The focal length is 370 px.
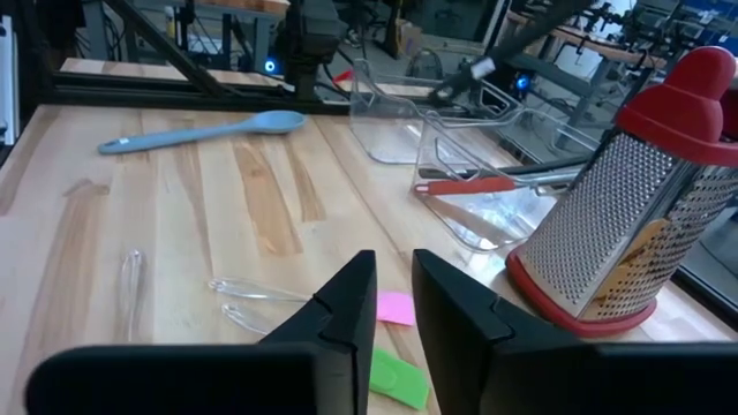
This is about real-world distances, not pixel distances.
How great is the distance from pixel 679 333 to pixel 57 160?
70.5 cm

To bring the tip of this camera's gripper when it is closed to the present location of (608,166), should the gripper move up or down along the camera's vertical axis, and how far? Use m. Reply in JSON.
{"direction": "up", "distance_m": 0.052}

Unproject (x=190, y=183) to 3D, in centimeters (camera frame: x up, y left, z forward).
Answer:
(2.5, 20.1, 42.6)

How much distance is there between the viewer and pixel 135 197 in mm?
388

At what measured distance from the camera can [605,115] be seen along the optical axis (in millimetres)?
3452

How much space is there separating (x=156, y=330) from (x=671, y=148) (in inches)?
15.96

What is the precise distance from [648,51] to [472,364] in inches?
156.53

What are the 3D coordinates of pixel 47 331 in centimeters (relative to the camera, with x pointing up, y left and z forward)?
(-8.8, 22.3, 26.0)

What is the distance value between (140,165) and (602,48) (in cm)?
346.8

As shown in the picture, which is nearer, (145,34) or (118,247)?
(118,247)

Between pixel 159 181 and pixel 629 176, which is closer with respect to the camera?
pixel 629 176

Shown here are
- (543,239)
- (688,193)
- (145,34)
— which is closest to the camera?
(688,193)

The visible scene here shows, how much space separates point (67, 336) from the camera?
0.26 meters

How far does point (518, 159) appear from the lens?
2.263 ft

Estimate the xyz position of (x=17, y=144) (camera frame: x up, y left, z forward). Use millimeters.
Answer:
(68, 390, 414)

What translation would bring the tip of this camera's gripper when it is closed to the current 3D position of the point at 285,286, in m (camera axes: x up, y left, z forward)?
(-0.054, 0.085, 0.229)

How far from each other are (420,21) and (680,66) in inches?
184.23

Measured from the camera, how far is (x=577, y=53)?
3.23m

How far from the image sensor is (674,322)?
0.42 metres

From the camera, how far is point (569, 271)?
35.1 centimetres

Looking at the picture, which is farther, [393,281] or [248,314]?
[393,281]

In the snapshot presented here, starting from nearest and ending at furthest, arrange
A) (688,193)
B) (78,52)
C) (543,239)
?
(688,193), (543,239), (78,52)

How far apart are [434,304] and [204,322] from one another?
260 millimetres

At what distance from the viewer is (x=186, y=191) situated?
1.355 ft

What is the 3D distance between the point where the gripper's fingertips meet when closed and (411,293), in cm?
26.6

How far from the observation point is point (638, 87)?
10.602ft

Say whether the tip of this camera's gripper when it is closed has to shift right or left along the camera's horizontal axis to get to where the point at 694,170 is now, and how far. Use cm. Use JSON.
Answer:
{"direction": "right", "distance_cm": 23.0}
